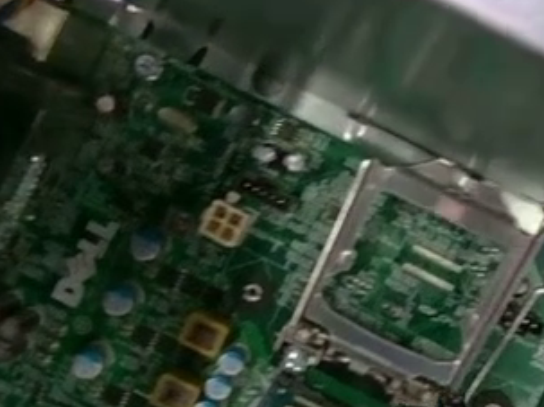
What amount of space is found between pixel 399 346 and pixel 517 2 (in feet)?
0.482

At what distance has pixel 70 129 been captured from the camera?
20.3 centimetres

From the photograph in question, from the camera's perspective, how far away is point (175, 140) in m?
0.208

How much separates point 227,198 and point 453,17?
0.146 meters

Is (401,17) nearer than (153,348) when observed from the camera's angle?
Yes

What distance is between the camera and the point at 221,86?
0.678 feet

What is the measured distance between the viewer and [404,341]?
0.198 metres

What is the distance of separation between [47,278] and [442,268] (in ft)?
0.365

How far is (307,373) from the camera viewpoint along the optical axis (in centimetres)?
20.2

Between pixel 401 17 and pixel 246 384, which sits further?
pixel 246 384

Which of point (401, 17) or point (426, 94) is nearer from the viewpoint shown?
point (401, 17)

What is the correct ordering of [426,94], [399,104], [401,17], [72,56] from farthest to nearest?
1. [72,56]
2. [399,104]
3. [426,94]
4. [401,17]

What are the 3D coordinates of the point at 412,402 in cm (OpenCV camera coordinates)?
(3.9, 5.5, 19.5)

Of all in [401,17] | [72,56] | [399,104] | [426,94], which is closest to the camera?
[401,17]

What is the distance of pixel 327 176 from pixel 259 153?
0.021 meters

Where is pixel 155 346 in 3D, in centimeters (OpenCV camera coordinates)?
(-3.2, 4.0, 20.9)

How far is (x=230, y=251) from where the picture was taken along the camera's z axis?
0.205 metres

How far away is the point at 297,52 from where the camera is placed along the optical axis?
0.142 meters

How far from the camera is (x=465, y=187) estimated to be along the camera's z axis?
189mm

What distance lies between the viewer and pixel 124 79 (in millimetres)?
211

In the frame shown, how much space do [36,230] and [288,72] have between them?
0.279 feet

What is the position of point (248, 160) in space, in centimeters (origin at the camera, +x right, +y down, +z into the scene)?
(-0.6, -1.2, 20.4)

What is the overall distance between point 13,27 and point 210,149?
0.058 meters
